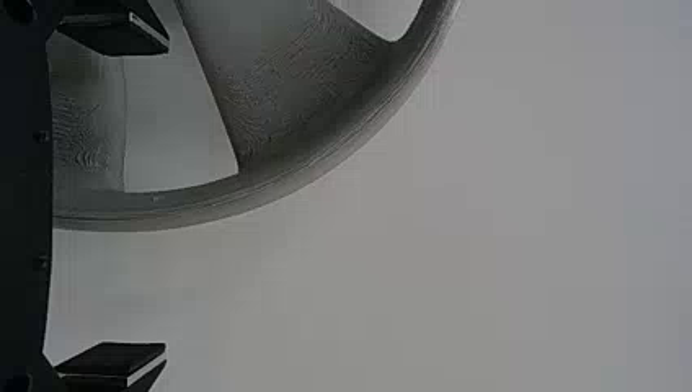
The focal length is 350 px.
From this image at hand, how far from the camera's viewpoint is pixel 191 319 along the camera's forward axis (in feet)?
0.77

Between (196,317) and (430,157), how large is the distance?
0.19 m

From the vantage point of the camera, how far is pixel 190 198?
4.46 inches

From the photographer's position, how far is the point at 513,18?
230mm

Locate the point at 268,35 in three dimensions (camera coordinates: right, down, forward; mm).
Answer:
(-30, -62, 133)

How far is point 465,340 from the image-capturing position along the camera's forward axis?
23.9cm

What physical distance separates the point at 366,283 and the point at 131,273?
156 millimetres

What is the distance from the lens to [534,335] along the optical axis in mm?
240

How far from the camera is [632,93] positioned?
234mm

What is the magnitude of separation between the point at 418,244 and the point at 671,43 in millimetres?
216

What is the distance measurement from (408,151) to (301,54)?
0.387 feet

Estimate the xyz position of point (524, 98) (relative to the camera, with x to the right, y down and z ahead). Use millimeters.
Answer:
(118, -67, 233)

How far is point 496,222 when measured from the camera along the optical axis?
0.775 ft

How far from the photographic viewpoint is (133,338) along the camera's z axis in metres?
0.23

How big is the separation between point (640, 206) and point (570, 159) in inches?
2.33

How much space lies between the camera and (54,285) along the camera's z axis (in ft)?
0.76

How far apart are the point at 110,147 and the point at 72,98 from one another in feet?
0.07

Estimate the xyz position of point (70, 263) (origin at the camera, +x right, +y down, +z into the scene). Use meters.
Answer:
(-0.183, 0.043, 0.231)
